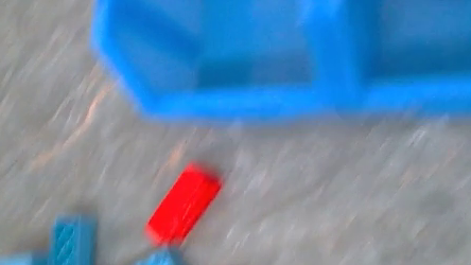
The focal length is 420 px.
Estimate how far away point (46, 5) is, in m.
0.455
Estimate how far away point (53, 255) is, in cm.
37.4
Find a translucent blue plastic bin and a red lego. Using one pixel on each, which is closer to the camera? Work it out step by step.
Translucent blue plastic bin: pixel (243, 11), depth ≈ 35.2 cm
Red lego: pixel (195, 188), depth ≈ 31.6 cm
Comparison: 31.6 < 35.2
Closer: red lego
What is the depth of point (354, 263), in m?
0.294
